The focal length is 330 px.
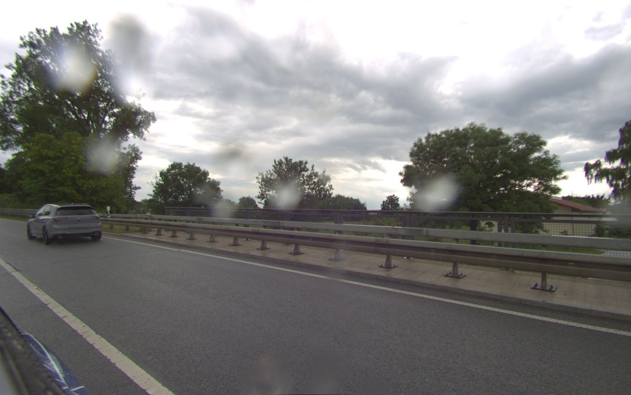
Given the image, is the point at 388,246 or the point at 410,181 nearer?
the point at 388,246

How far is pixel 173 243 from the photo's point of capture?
38.5 ft

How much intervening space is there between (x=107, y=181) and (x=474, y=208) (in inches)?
1417

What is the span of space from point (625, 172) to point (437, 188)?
28570 mm

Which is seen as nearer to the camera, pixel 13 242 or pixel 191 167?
pixel 13 242

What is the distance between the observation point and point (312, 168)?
127ft

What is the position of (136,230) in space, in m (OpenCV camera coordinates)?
(-8.58, 1.65, 16.13)

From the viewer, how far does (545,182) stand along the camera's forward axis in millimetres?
22582

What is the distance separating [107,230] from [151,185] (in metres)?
54.0

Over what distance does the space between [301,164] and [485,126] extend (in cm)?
1910

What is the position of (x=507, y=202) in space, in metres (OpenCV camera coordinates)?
(12.58, 0.38, 20.98)

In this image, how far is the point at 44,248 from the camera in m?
11.8

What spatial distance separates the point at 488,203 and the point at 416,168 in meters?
6.29

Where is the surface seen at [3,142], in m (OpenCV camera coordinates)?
(-46.06, -7.90, 49.09)

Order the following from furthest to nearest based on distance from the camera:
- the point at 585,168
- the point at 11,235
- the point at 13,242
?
the point at 585,168 > the point at 11,235 > the point at 13,242

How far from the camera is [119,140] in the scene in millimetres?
55025

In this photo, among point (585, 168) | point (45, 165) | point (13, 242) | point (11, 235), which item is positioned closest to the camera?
point (13, 242)

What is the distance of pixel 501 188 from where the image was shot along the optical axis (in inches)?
822

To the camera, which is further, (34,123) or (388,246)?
(34,123)

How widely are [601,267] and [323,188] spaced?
34443 mm

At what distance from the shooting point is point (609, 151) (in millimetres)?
35518

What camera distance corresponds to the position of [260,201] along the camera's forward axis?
37.7 metres

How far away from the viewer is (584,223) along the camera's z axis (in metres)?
5.57
